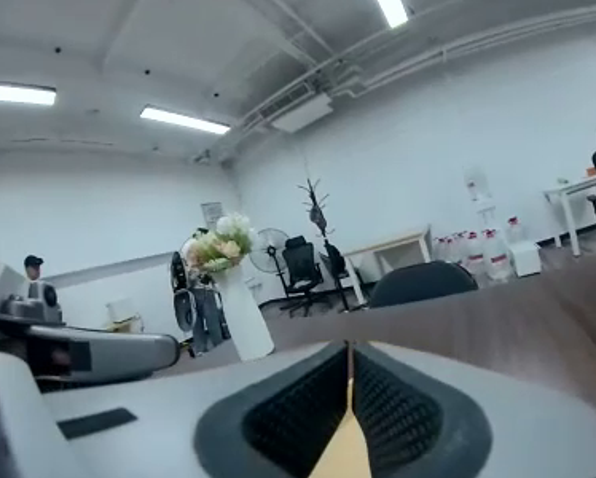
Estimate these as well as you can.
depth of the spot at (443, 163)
It's roughly 2.59 meters from the lens.
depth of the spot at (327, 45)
It's roughly 2.50 meters from the lens.
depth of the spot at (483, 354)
It's roughly 0.26 meters from the lens.
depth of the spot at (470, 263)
It's roughly 2.28 meters from the lens.
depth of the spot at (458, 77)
It's roughly 2.28 meters from the lens.
